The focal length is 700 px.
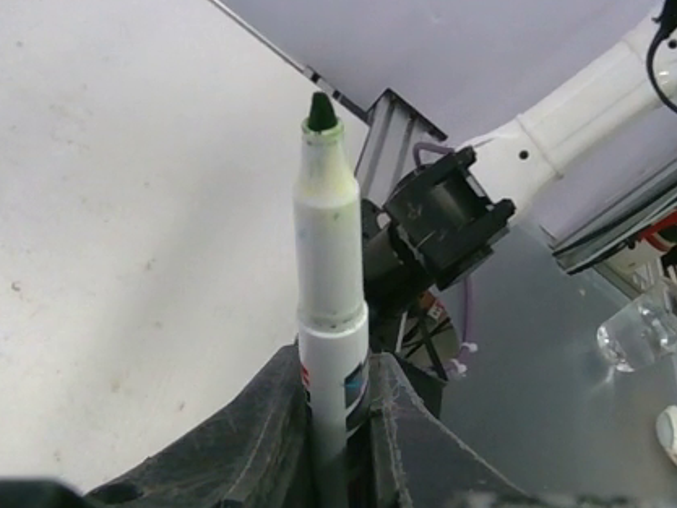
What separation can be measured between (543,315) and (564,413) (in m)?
0.12

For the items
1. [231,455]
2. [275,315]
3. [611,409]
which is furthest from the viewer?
[611,409]

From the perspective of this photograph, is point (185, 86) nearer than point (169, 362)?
No

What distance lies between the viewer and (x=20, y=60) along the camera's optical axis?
519 millimetres

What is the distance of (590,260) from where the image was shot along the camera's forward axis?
2.820 ft

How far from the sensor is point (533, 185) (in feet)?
1.62

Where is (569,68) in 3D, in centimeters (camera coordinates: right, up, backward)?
(25.0, 20.0, -75.8)

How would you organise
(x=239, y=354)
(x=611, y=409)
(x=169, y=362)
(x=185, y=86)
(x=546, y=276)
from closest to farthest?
1. (x=169, y=362)
2. (x=239, y=354)
3. (x=185, y=86)
4. (x=611, y=409)
5. (x=546, y=276)

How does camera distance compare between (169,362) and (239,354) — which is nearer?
(169,362)

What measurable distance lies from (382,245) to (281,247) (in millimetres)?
85

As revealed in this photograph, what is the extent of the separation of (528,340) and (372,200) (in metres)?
0.22

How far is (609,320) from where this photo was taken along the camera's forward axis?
807 millimetres

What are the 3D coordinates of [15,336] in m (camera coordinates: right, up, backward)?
(-0.181, -0.047, -0.399)

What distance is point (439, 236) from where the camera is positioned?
0.50 m

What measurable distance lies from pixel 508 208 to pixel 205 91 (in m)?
0.30

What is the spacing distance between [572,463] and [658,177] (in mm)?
344

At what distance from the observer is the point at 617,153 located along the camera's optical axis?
802 millimetres

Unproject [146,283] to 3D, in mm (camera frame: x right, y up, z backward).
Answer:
(-127, -20, -473)

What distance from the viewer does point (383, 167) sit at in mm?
733

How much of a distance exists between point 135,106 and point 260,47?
0.666 feet

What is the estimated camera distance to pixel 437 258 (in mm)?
502

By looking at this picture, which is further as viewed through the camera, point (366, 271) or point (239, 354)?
point (366, 271)

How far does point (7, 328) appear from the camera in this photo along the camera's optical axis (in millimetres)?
399
